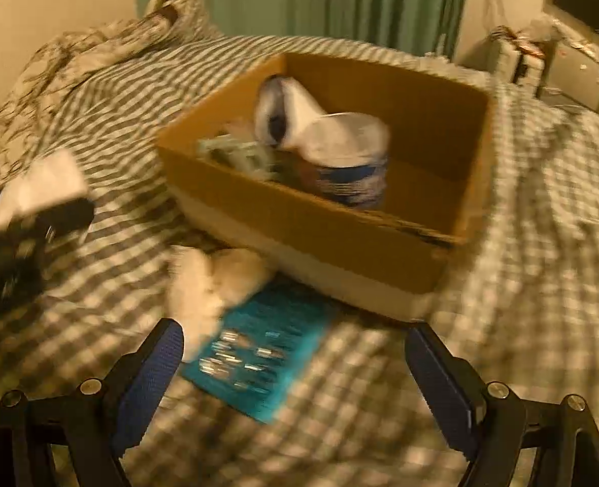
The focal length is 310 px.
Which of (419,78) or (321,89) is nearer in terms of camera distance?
(419,78)

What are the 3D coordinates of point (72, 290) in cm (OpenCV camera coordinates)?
(-16.0, 3.4, 17.7)

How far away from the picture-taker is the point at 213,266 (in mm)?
231

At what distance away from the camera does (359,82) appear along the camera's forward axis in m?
0.273

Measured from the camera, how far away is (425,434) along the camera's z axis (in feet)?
0.464

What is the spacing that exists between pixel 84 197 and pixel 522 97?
58.9 centimetres

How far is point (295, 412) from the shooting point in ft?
0.588

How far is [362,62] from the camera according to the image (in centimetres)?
25.6

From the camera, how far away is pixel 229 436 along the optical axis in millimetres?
165

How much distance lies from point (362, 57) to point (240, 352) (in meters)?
0.507

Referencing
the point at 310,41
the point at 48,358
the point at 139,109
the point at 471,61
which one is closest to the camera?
the point at 48,358

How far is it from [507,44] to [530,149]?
4.799ft

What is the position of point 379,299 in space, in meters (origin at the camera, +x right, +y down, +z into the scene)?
(0.050, 0.035, 0.189)

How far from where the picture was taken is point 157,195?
0.282m

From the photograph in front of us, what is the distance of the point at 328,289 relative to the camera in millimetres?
211

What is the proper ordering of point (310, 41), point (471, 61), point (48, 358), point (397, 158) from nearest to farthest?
point (48, 358) → point (397, 158) → point (310, 41) → point (471, 61)

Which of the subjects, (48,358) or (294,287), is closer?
(48,358)

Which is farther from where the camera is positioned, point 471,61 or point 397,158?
point 471,61

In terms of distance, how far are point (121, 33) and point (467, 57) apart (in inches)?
81.09

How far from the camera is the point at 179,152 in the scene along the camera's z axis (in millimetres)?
189

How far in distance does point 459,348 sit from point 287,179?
17.1 centimetres

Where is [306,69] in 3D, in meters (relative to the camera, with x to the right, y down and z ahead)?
(0.008, -0.181, 0.289)

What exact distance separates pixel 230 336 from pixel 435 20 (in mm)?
2251
